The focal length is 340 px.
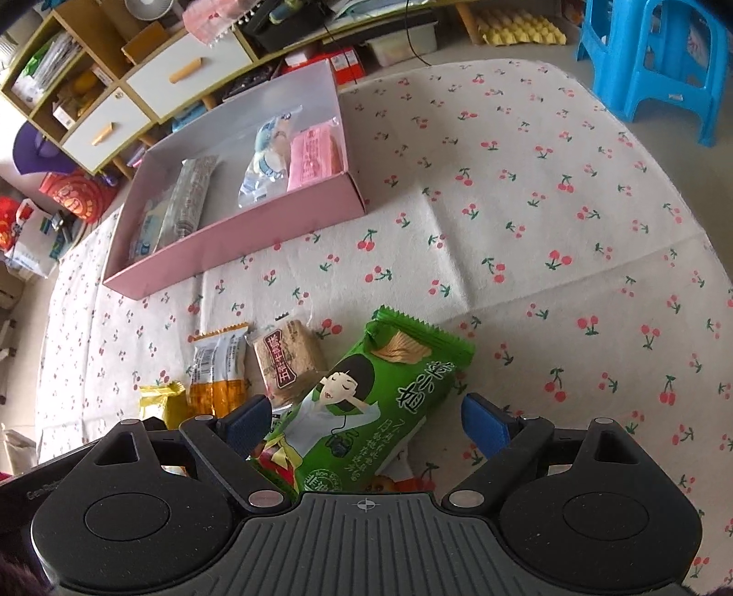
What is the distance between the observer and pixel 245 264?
0.26 meters

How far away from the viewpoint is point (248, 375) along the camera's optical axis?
8.55 inches

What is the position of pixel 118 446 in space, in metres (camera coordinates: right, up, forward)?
(-0.065, -0.034, 0.067)

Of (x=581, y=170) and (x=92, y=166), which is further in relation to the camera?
(x=92, y=166)

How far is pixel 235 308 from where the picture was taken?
242 millimetres

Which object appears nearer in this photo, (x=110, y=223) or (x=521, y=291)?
(x=521, y=291)

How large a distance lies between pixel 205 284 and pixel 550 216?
26.5 centimetres

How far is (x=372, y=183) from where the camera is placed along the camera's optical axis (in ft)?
0.81

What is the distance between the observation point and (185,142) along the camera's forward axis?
327 mm

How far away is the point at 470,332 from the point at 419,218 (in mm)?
87

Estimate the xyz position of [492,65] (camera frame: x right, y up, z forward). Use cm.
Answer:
(13.0, 26.1, 26.8)

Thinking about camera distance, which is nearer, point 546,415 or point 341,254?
point 546,415

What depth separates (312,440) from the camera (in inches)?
5.24

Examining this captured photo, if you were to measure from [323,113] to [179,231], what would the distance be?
0.597 ft

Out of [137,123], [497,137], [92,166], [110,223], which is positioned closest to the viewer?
[497,137]

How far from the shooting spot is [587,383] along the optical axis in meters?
0.15

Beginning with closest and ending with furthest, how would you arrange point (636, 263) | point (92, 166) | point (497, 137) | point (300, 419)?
point (300, 419) → point (636, 263) → point (497, 137) → point (92, 166)

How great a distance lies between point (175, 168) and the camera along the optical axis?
1.146 ft

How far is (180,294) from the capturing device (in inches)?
10.43

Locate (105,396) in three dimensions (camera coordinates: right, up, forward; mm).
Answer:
(-259, -79, 259)

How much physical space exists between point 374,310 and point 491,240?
8.6 cm

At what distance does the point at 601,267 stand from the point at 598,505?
17.4 centimetres

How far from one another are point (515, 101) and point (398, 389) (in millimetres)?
271
